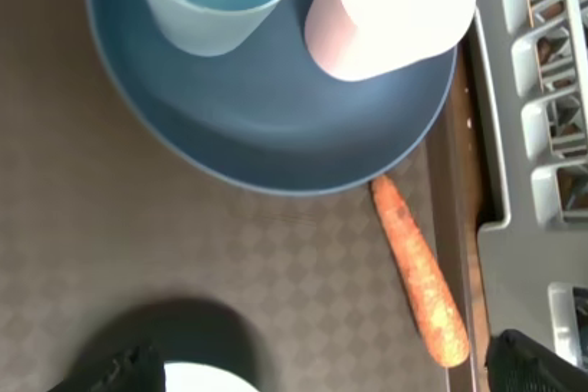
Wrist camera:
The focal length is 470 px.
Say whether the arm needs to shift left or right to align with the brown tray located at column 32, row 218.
Left
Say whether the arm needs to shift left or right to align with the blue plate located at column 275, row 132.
Left
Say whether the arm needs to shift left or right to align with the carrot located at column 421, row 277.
Right
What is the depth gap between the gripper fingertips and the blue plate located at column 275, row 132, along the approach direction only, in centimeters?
~20.2 centimeters
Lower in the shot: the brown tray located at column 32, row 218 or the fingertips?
The fingertips
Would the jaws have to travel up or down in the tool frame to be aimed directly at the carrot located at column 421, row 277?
Down
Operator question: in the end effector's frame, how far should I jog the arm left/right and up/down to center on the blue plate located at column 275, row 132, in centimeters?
Left 2.9 centimeters; down 2.1 centimeters
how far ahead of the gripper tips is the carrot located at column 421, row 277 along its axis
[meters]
~0.169 meters
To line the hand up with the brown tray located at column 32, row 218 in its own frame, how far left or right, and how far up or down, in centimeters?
Left 15.2 centimeters; down 4.8 centimeters
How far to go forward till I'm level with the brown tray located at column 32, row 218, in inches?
~5.5 inches
